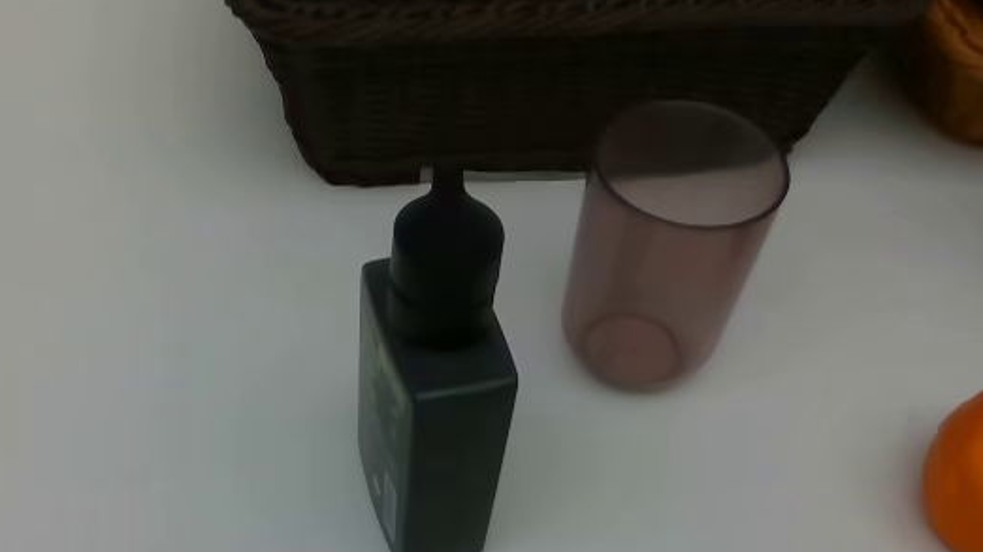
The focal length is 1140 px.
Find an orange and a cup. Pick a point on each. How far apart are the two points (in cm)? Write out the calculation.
Orange: pixel (968, 479), depth ≈ 40.1 cm
Cup: pixel (669, 243), depth ≈ 39.0 cm
Offset across the image ≈ 13.3 cm
Depth offset = 40.1 − 39.0 = 1.1 cm
Distance = √(offset across the image² + depth offset²) = √(13.3² + 1.1²) = 13.3 cm
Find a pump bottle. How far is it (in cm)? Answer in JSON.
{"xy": [434, 405], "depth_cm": 33.5}
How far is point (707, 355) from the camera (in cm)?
45.9
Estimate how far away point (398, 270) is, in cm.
33.1
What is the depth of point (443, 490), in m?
0.37
